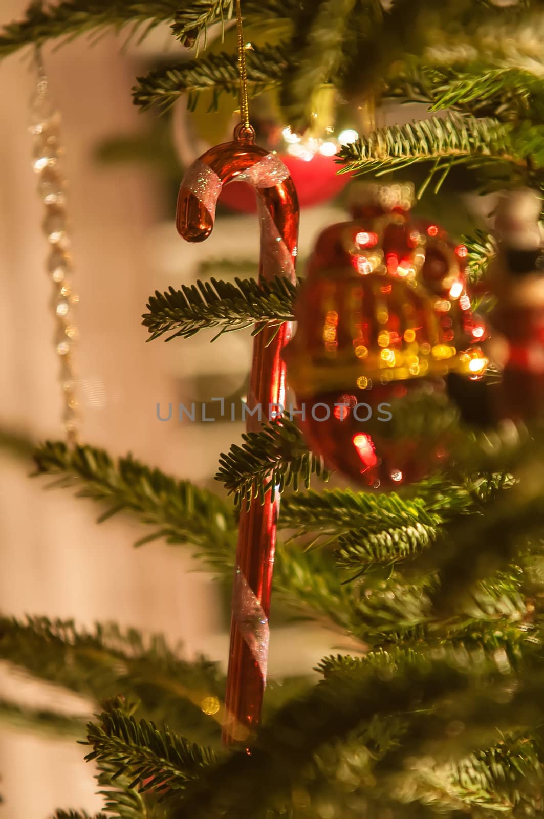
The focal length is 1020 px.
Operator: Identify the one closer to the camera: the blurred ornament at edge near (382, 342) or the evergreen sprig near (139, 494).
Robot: the blurred ornament at edge
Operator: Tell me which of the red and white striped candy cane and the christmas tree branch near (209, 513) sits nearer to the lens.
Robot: the red and white striped candy cane
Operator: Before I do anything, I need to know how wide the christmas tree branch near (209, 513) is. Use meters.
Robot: 0.042 m
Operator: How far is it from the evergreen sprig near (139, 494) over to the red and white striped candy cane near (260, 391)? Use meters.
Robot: 0.068 m
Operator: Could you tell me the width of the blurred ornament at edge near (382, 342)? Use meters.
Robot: 0.041 m
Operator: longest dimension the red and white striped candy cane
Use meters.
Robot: 0.150 m
